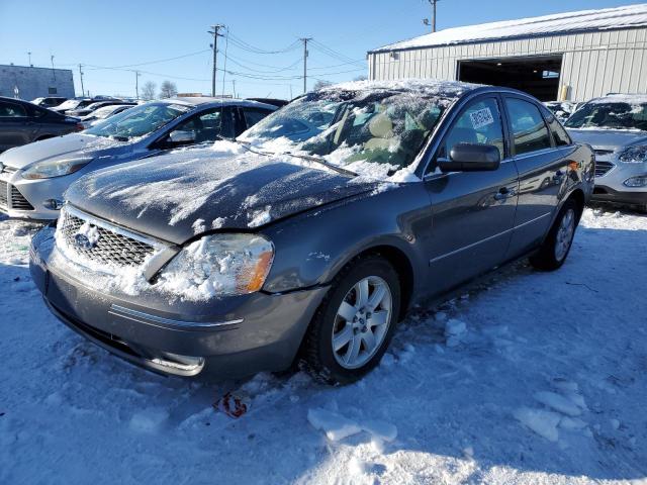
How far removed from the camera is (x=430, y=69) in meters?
23.6

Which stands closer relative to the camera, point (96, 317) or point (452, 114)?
point (96, 317)

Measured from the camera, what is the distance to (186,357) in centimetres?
210

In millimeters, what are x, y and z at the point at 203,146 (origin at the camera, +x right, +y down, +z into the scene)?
(-966, -778, 3959)

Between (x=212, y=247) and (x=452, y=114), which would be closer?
(x=212, y=247)

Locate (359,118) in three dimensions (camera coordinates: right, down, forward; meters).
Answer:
(0.24, -0.84, 3.33)

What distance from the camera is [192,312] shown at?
199cm

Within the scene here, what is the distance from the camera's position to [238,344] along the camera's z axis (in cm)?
206

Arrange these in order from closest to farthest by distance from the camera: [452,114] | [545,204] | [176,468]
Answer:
[176,468] < [452,114] < [545,204]

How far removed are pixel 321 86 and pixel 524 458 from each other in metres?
3.07

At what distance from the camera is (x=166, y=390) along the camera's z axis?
2.47 m

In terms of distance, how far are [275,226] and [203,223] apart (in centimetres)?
31

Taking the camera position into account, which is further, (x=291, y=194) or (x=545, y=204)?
(x=545, y=204)

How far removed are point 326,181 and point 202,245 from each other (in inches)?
32.1

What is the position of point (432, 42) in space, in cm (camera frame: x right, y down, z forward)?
(530, -974, 2397)

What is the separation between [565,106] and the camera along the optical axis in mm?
14523

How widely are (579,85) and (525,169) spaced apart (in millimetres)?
18983

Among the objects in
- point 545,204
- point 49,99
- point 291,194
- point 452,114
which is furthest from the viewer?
point 49,99

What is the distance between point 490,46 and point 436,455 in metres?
22.8

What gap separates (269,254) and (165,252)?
0.46 meters

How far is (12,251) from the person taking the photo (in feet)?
14.9

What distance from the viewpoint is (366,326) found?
8.52 ft

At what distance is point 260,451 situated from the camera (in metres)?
2.10
